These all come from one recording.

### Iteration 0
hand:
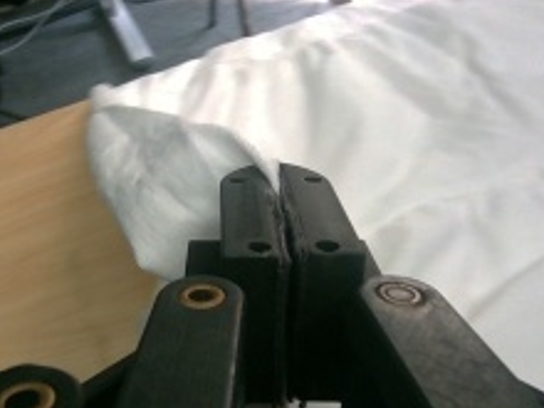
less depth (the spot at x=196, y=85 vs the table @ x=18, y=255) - the table @ x=18, y=255

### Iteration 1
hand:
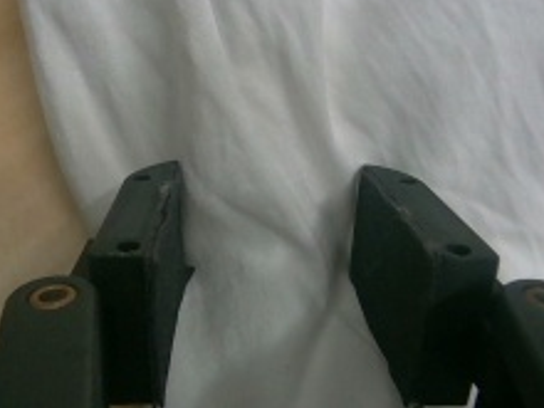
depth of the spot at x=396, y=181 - 4 inches
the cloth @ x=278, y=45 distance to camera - 5 inches
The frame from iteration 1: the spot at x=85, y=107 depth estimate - 4 inches
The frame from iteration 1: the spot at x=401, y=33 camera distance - 5 inches
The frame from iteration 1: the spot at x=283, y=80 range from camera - 4 inches
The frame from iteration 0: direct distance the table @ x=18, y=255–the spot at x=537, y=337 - 14 inches
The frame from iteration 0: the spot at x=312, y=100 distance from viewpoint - 19 inches
